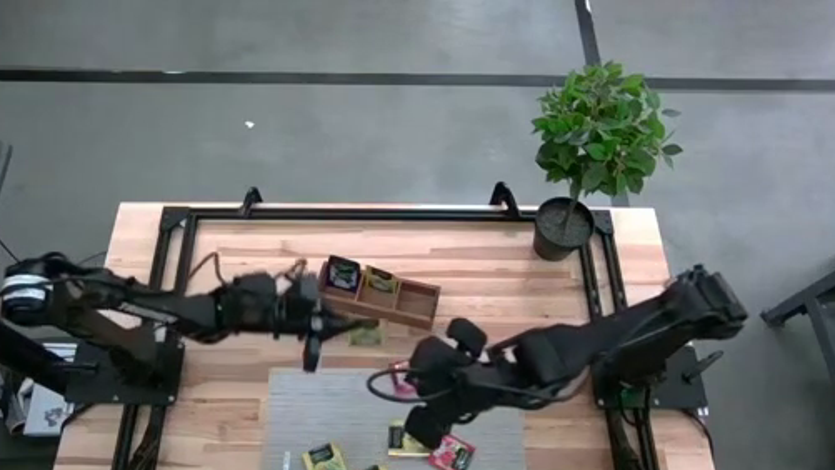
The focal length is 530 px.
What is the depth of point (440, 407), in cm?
62.3
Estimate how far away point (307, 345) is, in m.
0.830
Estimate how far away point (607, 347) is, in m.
0.611
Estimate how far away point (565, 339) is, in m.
0.615
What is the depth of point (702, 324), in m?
0.637
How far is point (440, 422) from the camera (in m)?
0.718
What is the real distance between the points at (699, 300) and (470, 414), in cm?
29.6
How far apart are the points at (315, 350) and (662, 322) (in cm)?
47.6
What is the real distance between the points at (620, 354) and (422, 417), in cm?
40.9
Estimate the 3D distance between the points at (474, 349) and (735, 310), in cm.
32.9
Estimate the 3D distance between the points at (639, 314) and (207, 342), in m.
0.627
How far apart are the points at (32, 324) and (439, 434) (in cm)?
55.4
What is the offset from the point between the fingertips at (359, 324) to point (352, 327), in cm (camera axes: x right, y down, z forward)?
-1.1, 0.5, -0.7
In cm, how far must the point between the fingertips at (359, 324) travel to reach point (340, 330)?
3.5
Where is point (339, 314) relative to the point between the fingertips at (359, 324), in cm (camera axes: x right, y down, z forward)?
-3.4, -1.8, -1.0
